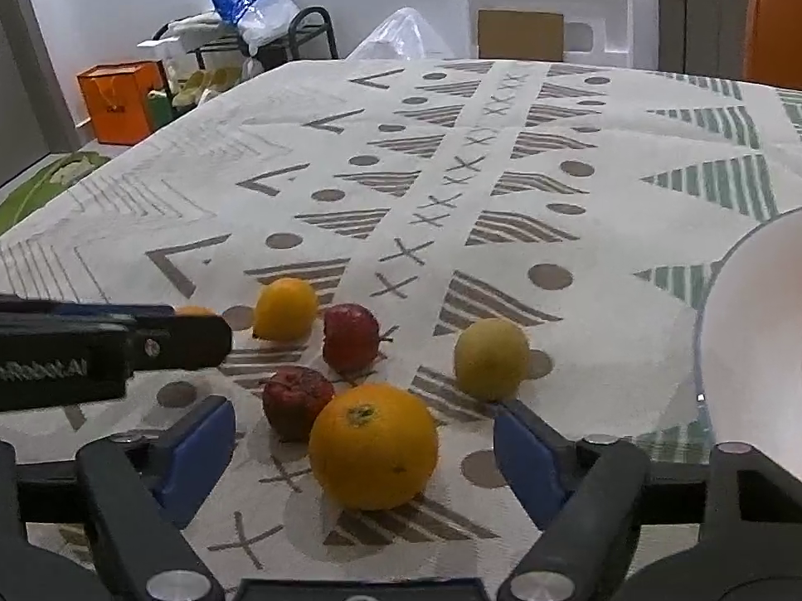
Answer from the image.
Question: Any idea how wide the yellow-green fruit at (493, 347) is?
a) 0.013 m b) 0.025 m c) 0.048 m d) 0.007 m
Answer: b

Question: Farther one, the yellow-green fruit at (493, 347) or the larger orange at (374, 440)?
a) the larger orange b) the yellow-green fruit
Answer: b

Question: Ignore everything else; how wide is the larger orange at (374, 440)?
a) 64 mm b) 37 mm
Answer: b

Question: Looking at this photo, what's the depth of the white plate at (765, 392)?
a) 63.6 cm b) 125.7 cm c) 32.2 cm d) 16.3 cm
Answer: d

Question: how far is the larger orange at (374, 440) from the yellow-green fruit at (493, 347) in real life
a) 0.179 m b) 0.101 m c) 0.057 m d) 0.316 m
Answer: c

